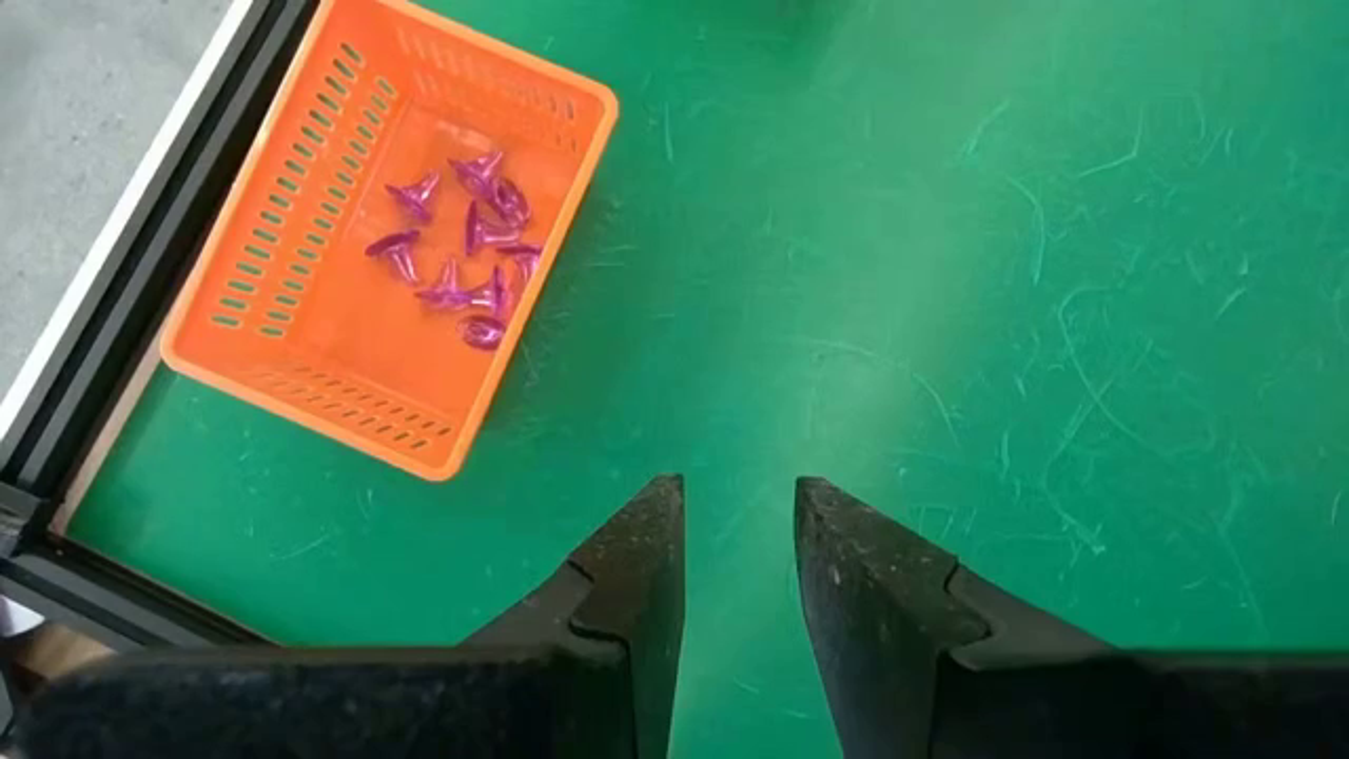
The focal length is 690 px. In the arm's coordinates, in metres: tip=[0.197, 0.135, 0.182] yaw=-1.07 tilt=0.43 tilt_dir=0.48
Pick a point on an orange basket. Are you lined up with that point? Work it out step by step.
Orange basket: at (302, 329)
Going straight down, the gripper lands at: (703, 465)
Gap right in the image ~ -0.170 m
Gap up in the image ~ 0.059 m
Image right, in the arm's axes = (cos(yaw), sin(yaw)) = (cos(-1.07), sin(-1.07)) = (0.480, -0.877)
Image up, in the arm's axes = (-sin(yaw), cos(yaw)) = (0.877, 0.480)
Move = gap right * image right + gap up * image up = -0.170 * (0.480, -0.877) + 0.059 * (0.877, 0.480) = (-0.030, 0.177) m
Goal = tip + move = (0.197, 0.135) + (-0.030, 0.177) = (0.167, 0.312) m
Length of the move = sqrt((-0.030)**2 + 0.177**2) = 0.180 m
Lined up (within 0.02 m)? 0.180 >= 0.02, so no
